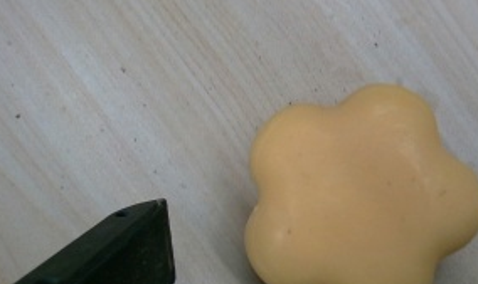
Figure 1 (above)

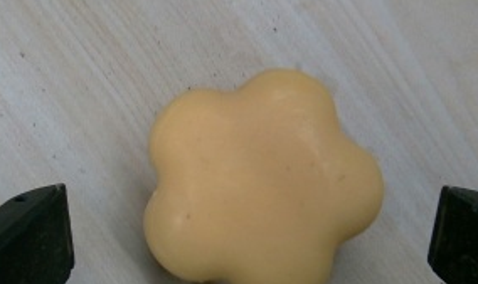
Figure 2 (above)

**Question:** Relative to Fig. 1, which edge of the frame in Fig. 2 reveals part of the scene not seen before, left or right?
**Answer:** right

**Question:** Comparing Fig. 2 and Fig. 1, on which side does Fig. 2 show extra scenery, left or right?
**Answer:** right

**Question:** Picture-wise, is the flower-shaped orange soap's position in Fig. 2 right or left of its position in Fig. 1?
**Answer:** left

